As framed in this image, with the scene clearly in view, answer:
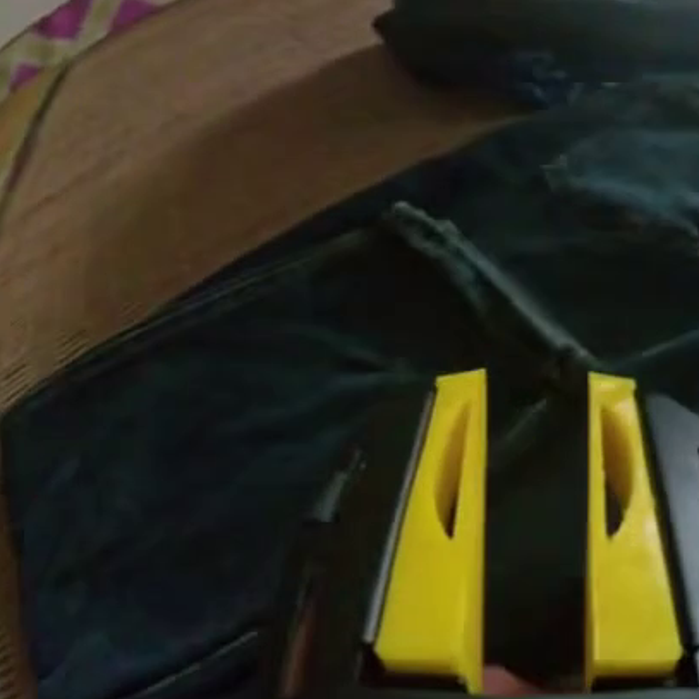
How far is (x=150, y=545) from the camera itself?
0.950 feet

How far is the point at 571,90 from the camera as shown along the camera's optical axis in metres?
0.42

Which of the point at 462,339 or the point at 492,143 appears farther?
the point at 492,143

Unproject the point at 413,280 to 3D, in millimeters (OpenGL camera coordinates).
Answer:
(42, 46, -328)

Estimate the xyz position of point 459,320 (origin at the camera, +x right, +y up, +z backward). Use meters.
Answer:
(0.067, 0.018, -0.296)

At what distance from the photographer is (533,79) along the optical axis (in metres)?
0.44

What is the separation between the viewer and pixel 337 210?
16.04 inches

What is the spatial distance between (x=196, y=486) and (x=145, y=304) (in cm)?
21.4

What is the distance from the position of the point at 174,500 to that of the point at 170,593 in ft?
0.19

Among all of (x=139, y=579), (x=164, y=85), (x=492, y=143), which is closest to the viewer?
(x=139, y=579)

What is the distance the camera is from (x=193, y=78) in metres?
0.82

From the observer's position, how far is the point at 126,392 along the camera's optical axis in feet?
1.21

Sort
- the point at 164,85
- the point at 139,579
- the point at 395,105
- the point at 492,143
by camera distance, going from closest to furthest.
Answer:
the point at 139,579
the point at 492,143
the point at 395,105
the point at 164,85

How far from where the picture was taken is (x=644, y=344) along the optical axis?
0.801ft

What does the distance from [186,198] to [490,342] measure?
410mm

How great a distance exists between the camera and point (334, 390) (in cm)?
30.3

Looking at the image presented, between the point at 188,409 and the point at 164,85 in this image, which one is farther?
the point at 164,85

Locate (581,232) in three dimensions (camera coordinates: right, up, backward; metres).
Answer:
(0.158, 0.085, -0.306)

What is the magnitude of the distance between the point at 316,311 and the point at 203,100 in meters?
0.56

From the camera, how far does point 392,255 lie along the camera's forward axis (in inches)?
13.68

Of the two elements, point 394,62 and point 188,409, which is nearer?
point 188,409

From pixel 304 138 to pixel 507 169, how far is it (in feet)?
0.86

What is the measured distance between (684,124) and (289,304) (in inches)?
14.58
